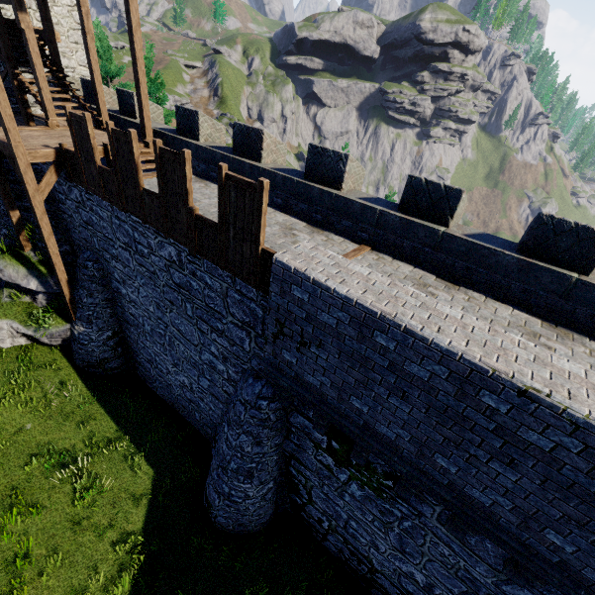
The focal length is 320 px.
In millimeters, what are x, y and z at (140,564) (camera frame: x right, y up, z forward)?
(-4160, -7062, 8399)

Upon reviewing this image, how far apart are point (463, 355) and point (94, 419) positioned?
1249 centimetres

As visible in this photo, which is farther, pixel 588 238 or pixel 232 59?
pixel 232 59

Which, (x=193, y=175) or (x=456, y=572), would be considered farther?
(x=193, y=175)

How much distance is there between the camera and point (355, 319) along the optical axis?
4.75 meters

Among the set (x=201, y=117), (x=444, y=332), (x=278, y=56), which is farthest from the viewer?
(x=278, y=56)

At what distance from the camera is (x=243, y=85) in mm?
71784

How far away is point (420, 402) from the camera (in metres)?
4.62

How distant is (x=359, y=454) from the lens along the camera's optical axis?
647 centimetres

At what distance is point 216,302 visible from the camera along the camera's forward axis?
7.85m

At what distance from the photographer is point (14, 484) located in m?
9.04

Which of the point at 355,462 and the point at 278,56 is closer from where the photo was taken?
the point at 355,462

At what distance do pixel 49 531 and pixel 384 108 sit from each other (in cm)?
9228

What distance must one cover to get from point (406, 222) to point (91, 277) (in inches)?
428

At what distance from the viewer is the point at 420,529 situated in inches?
255

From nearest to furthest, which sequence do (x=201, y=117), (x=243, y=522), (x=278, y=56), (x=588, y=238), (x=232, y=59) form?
(x=588, y=238)
(x=243, y=522)
(x=201, y=117)
(x=232, y=59)
(x=278, y=56)

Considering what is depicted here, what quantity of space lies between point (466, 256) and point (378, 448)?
15.4 ft

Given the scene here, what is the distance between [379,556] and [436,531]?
2.58 m

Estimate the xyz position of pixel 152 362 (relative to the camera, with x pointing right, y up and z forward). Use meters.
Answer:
(-5.60, -2.53, 12.33)

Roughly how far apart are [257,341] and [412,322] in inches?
160

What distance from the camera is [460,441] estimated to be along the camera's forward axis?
444 cm

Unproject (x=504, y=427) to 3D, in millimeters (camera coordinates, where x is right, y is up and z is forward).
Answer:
(2602, -1633, 3956)

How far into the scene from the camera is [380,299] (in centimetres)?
464
